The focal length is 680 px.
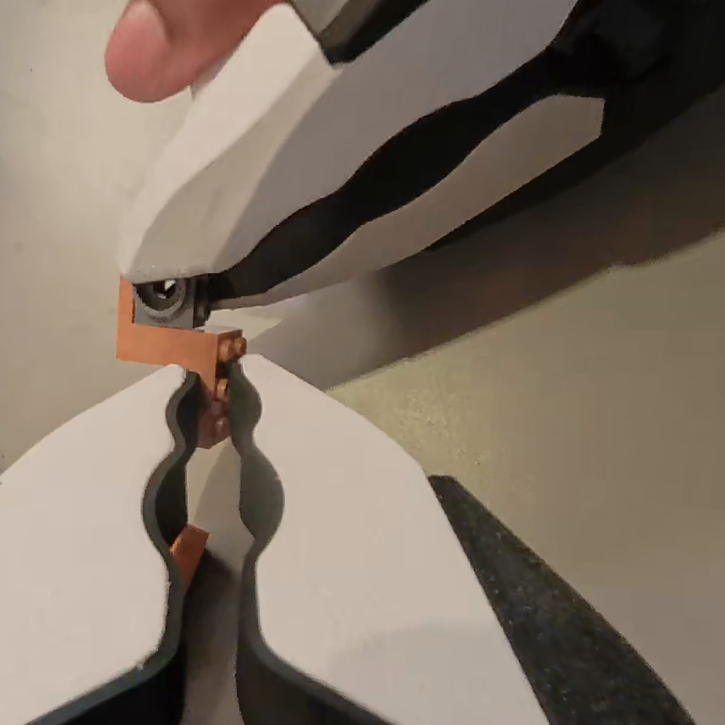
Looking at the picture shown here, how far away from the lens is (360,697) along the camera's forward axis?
0.07 metres

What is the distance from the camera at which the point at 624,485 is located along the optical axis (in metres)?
0.16

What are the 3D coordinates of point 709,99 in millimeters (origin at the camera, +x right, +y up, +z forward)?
(78, 61, 190)

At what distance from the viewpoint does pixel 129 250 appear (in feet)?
0.41

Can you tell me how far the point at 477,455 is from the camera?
0.17 meters

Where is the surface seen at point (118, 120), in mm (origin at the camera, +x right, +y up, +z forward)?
(-75, 74, 204)

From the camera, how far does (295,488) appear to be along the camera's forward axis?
9.2cm

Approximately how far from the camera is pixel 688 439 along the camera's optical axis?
166 millimetres

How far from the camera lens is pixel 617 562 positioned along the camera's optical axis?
159 millimetres

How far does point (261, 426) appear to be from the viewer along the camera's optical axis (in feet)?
0.34

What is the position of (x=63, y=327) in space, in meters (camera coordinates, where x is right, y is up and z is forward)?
(-0.086, 0.010, 0.184)

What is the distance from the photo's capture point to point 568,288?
0.585 ft
